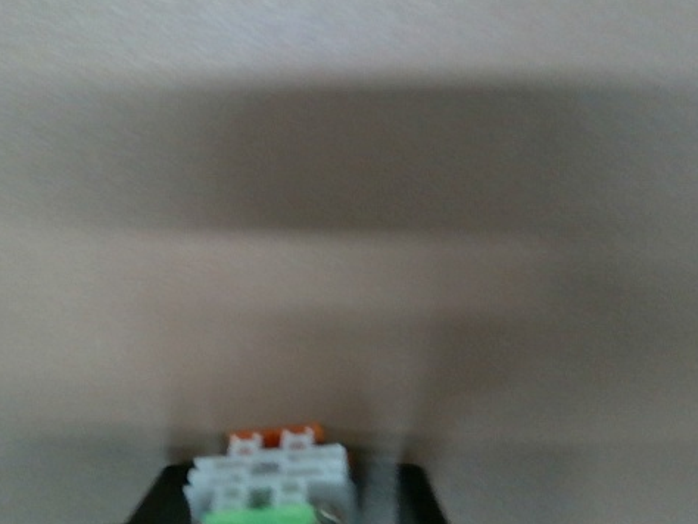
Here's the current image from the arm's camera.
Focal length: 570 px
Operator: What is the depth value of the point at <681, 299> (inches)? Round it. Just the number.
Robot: 5
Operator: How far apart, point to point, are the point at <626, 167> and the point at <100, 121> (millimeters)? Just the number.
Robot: 112
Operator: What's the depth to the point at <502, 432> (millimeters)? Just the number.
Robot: 149
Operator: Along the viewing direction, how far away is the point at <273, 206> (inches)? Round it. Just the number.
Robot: 5
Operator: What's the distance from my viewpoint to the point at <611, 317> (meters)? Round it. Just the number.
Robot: 0.14
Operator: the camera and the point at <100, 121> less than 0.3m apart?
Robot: yes
